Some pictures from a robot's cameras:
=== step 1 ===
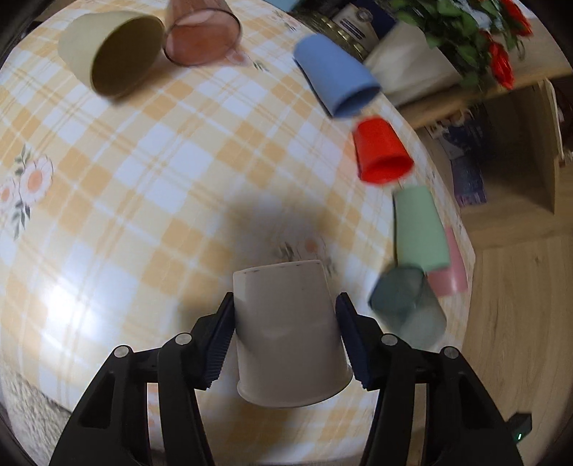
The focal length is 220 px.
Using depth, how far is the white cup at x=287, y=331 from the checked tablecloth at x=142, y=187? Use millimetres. Approx. 127 mm.
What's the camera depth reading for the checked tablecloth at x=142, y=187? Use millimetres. Approx. 125 mm.
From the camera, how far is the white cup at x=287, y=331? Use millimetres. Approx. 86 mm.
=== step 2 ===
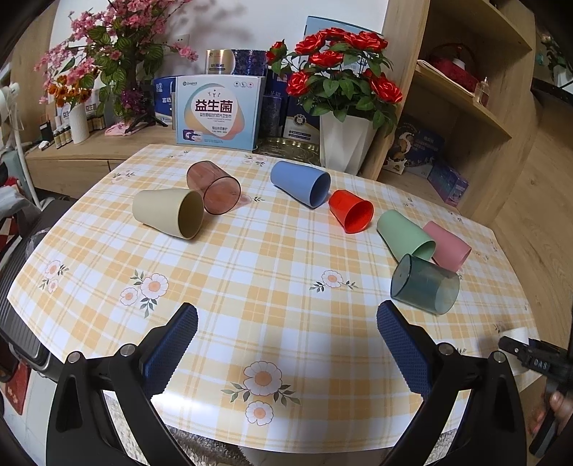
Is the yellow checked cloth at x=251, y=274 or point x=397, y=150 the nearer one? The yellow checked cloth at x=251, y=274.
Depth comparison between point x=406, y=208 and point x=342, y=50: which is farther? Point x=406, y=208.
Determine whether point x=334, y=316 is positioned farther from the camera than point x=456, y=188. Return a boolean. False
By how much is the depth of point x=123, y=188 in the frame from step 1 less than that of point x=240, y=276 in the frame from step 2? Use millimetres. 161 mm.
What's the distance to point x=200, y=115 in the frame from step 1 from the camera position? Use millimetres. Approx. 155 mm.
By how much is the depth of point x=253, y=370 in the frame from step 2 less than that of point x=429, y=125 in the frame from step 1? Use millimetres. 321 mm.
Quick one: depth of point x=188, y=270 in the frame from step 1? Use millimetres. Approx. 135 mm.
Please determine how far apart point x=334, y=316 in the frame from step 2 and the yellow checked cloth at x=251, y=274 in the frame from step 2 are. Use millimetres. Approx. 119 mm.
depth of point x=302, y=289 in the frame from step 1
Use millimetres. Approx. 96 mm.
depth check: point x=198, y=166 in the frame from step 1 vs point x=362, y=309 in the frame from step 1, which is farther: Point x=362, y=309 in the frame from step 1.
